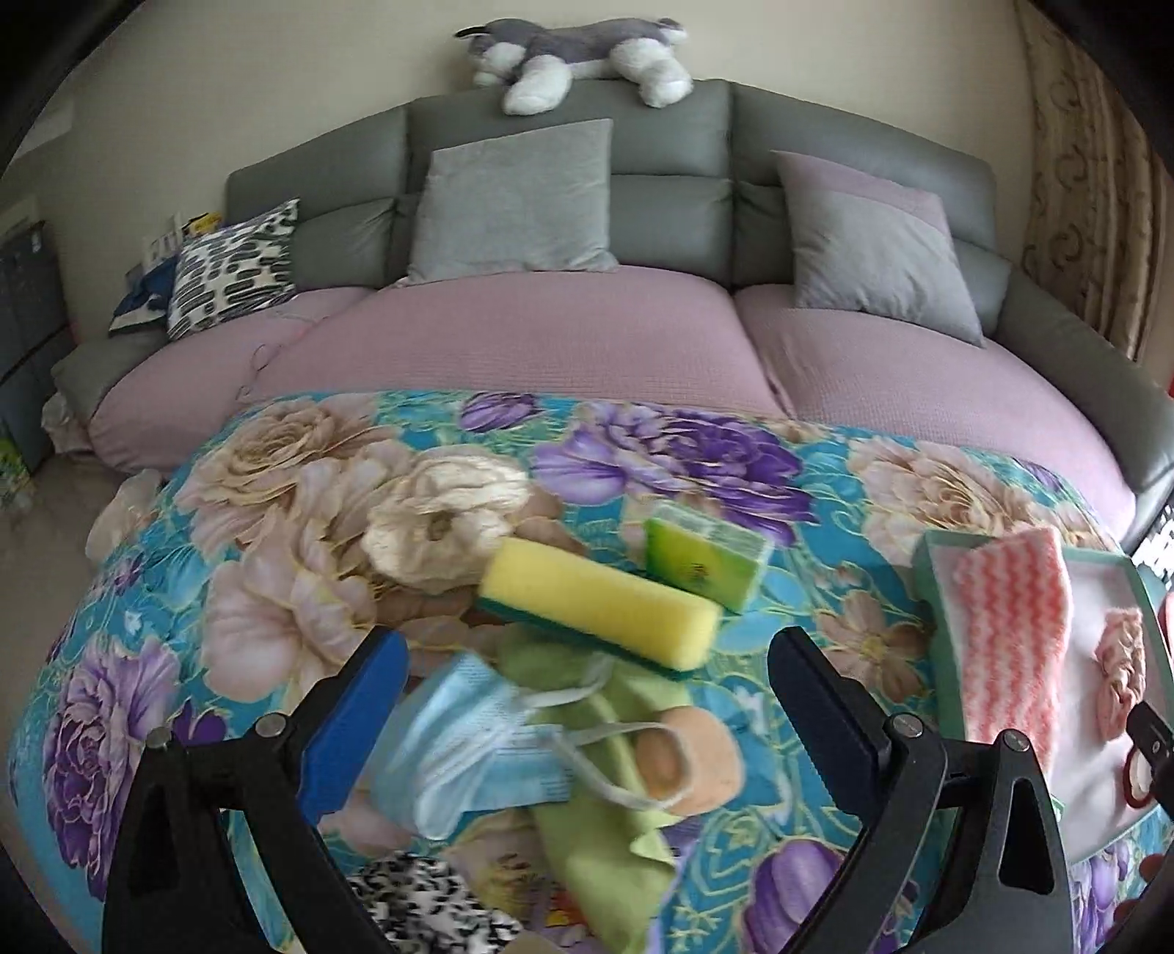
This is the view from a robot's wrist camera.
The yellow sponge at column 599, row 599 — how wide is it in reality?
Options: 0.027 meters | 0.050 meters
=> 0.027 meters
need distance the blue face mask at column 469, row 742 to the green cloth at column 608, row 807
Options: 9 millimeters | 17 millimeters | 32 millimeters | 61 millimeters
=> 61 millimeters
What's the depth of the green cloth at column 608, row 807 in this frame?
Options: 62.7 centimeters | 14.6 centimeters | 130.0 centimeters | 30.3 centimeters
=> 14.6 centimeters
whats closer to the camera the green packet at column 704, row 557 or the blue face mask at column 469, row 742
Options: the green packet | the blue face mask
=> the blue face mask
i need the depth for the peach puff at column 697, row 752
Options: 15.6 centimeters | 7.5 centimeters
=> 15.6 centimeters
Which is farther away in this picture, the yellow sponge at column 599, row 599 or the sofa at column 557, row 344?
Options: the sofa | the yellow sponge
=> the sofa
